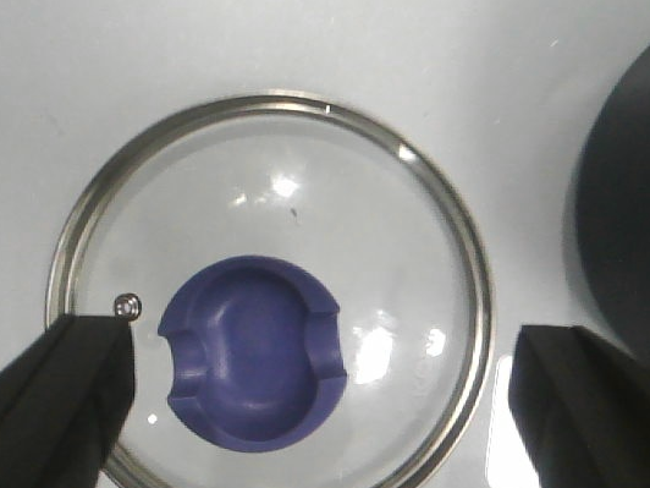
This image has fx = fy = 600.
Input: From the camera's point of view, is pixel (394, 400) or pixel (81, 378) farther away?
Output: Pixel (394, 400)
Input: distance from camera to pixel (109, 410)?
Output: 93 mm
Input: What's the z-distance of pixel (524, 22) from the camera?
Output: 226 mm
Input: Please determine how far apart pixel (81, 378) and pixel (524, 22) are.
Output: 205 mm
